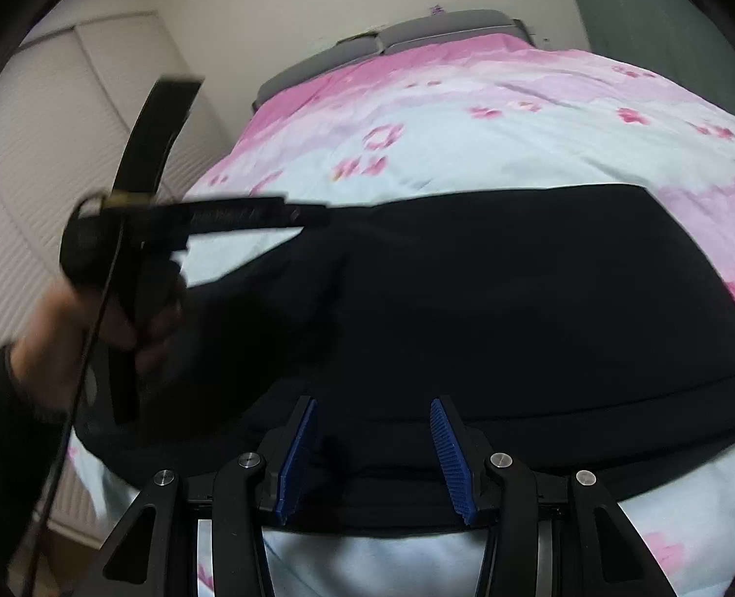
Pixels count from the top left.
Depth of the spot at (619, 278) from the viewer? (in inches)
5.1 inches

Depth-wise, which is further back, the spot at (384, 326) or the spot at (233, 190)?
the spot at (233, 190)

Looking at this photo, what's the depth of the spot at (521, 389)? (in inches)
4.7 inches

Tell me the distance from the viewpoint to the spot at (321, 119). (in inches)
25.2 inches

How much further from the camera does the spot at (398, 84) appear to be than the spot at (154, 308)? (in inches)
20.4 inches

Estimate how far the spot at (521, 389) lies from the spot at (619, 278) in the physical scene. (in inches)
3.7 inches

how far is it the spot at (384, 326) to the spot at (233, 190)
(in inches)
22.6 inches

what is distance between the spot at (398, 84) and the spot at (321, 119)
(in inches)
9.4 inches

